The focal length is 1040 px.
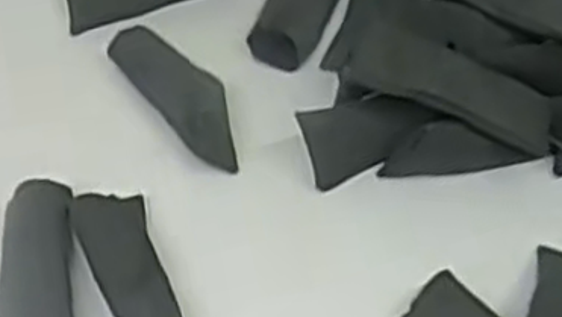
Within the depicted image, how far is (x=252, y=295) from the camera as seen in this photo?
0.49 m

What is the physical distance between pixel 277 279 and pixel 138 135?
11.0cm

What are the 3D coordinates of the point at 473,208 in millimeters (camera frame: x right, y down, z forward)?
(95, 25, 527)

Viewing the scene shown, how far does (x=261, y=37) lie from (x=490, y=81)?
0.13 m

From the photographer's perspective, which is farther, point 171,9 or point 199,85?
point 171,9

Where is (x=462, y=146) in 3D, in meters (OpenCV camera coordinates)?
(0.089, -0.006, 0.520)

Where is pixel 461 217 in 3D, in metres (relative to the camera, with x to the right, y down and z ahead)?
(0.088, 0.029, 0.522)

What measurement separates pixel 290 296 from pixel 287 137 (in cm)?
9.4

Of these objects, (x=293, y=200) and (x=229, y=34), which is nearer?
(x=293, y=200)

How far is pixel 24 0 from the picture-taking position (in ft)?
2.52

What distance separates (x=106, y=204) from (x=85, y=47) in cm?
13.5

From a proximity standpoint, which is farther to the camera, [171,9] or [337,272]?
[171,9]

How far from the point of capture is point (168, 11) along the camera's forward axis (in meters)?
0.61

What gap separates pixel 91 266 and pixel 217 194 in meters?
0.08

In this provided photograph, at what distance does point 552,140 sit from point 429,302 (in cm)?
11.3

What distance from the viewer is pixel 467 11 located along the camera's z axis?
57.6 centimetres

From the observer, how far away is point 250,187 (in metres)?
0.53

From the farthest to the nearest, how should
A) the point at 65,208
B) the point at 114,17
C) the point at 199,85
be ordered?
the point at 114,17, the point at 199,85, the point at 65,208

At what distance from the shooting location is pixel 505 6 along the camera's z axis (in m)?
0.57

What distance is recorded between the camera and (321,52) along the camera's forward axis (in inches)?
23.16

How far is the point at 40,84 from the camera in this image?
67.6cm

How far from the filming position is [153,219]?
0.51 meters

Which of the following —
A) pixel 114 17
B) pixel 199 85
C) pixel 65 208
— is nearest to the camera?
pixel 65 208
